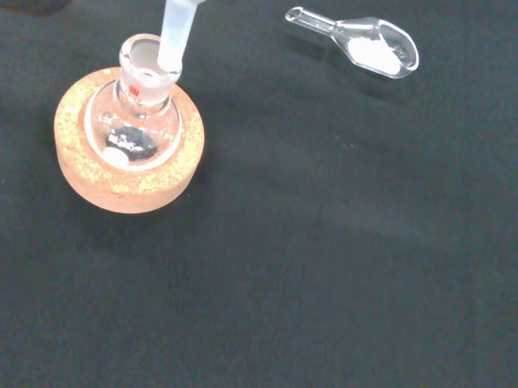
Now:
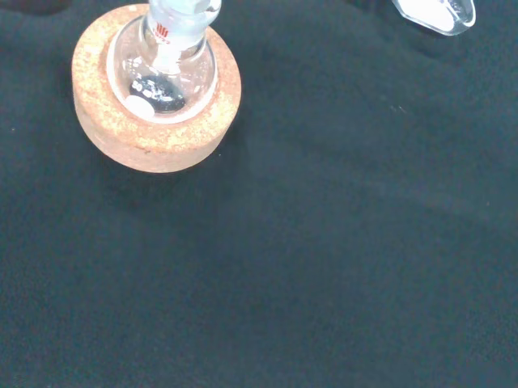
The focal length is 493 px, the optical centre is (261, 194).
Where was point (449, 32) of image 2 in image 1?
[396, 75]
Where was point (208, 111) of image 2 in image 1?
[175, 159]
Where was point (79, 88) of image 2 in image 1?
[60, 144]
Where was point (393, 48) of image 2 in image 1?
[345, 93]
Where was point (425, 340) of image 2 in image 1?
[377, 355]
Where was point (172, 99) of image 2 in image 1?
[143, 148]
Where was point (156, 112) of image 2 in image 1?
[130, 161]
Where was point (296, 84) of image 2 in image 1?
[257, 128]
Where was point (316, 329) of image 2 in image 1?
[278, 348]
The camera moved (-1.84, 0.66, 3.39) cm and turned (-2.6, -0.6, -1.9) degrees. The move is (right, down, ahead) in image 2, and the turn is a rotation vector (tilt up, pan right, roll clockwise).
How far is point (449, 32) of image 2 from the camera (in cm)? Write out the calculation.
Match in image 1: (396, 75)
Lens distortion: small
Corrected for the turn = (396, 75) rotated by (2.6, 0.6, 1.9) degrees = (408, 55)
Shift in x = 408 − 449 = -41 px
Pixels from centre = 408 − 261 = 147 px
Depth = (focal length × move right − pixels from centre × move ahead) ÷ shift = (493 × (-1.84) − 147 × 3.39) ÷ (-41) = (-907.12 − 498.33) ÷ (-41) = -1405.45 ÷ (-41) = 34.3 cm
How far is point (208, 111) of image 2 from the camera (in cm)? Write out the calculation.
Match in image 1: (175, 159)
Lens distortion: small
Corrected for the turn = (175, 159) rotated by (2.6, 0.6, 1.9) degrees = (182, 134)
Shift in x = 182 − 208 = -26 px
Pixels from centre = 182 − 261 = -79 px
Depth = (focal length × move right − pixels from centre × move ahead) ÷ shift = (493 × (-1.84) − (-79) × 3.39) ÷ (-26) = (-907.12 − (-267.81)) ÷ (-26) = -639.31 ÷ (-26) = 24.6 cm
